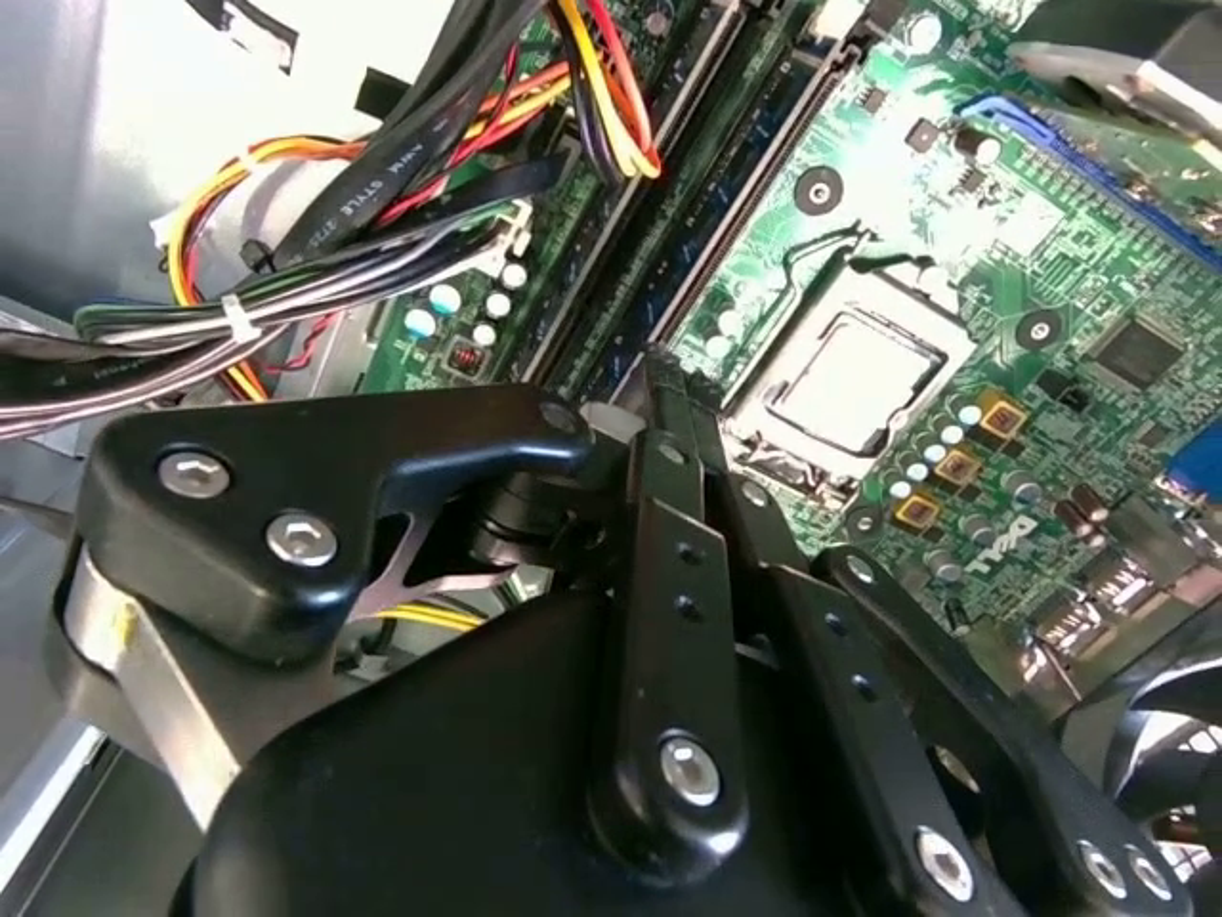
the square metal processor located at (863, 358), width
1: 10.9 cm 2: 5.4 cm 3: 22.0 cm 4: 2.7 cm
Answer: 2
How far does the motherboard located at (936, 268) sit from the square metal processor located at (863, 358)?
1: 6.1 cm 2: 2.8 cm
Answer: 2
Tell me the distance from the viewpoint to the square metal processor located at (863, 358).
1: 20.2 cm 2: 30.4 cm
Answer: 1
